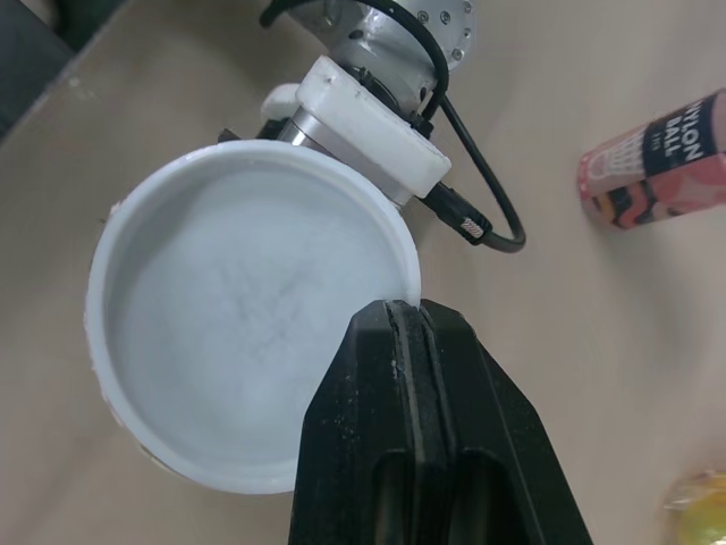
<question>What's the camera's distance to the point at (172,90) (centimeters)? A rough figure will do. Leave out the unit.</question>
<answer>21</answer>
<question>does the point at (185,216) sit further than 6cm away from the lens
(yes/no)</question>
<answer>Yes</answer>
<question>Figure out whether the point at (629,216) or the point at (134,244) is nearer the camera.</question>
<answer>point at (134,244)</answer>
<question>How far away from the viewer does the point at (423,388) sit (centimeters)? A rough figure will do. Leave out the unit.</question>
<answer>6</answer>
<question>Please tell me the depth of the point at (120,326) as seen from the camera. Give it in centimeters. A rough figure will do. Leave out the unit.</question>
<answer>9</answer>
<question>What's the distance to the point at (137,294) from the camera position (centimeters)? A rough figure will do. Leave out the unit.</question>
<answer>10</answer>
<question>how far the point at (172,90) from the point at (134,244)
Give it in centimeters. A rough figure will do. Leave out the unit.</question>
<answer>15</answer>
